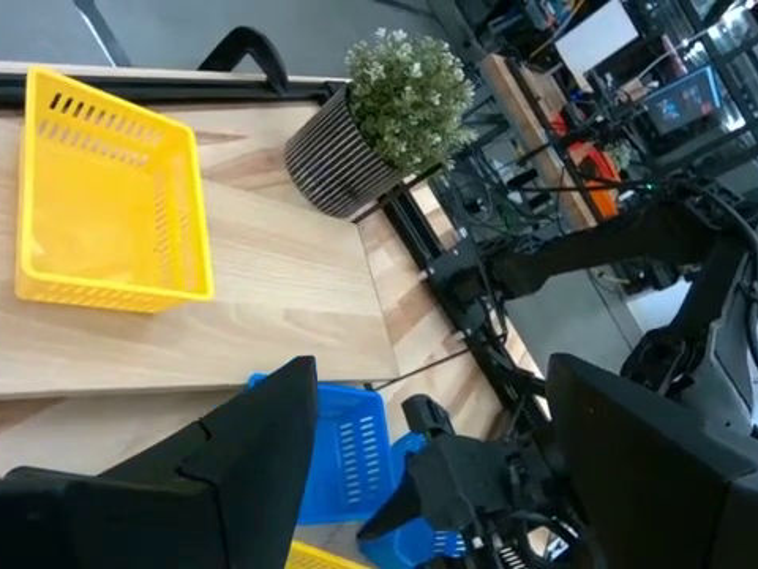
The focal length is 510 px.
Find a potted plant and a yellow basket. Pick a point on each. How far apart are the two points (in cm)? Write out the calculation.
Potted plant: pixel (386, 131), depth ≈ 56.0 cm
Yellow basket: pixel (112, 252), depth ≈ 37.0 cm
Gap across the image ≈ 24.6 cm
Depth gap = 56.0 − 37.0 = 19.0 cm
Total distance = √(gap across the image² + depth gap²) = √(24.6² + 19.0²) = 31.1 cm
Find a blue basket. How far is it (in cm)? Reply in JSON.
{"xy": [351, 482], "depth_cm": 49.0}
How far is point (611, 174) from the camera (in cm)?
240.9
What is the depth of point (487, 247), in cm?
78.1
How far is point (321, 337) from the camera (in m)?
0.502
